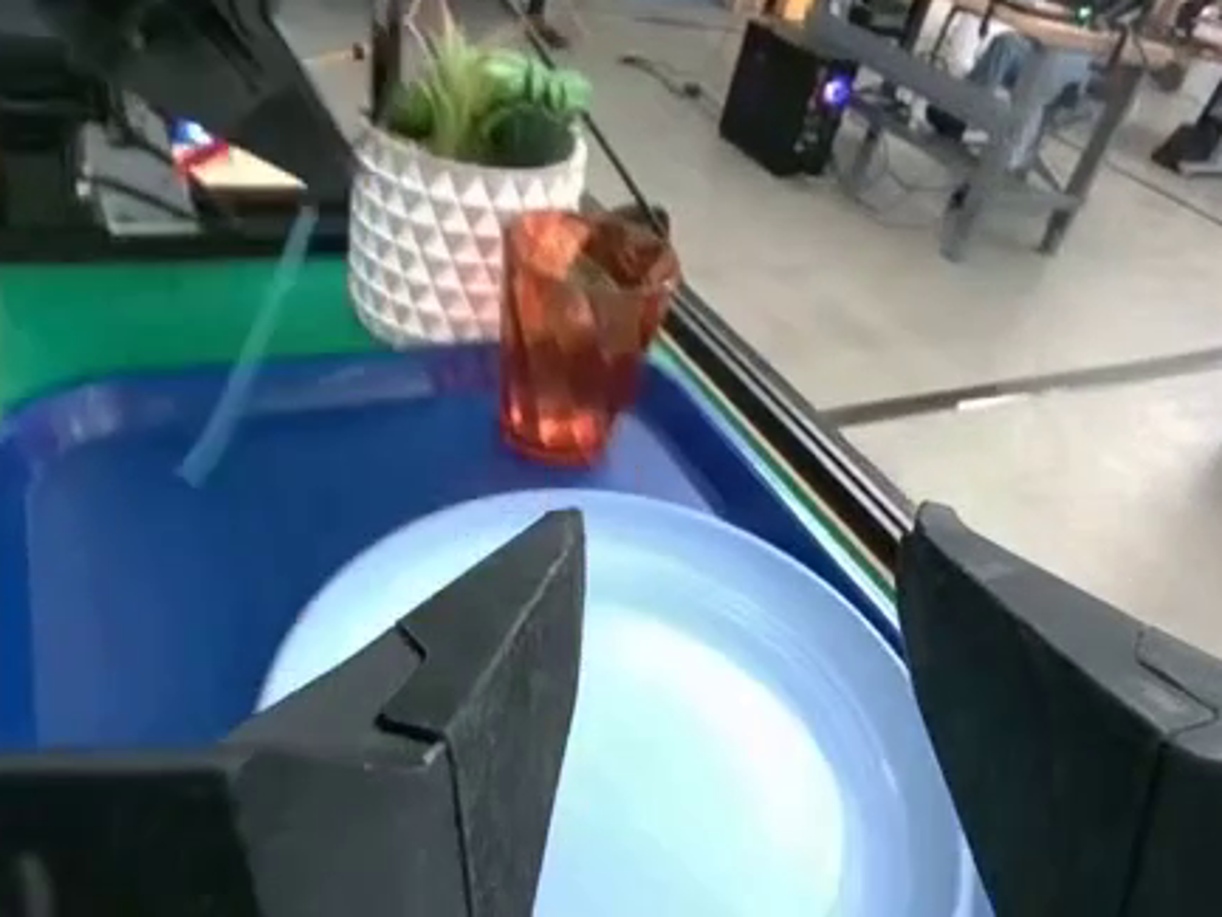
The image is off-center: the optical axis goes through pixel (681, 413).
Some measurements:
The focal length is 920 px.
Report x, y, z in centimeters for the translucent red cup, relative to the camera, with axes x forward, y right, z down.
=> [47.9, -4.7, -7.2]
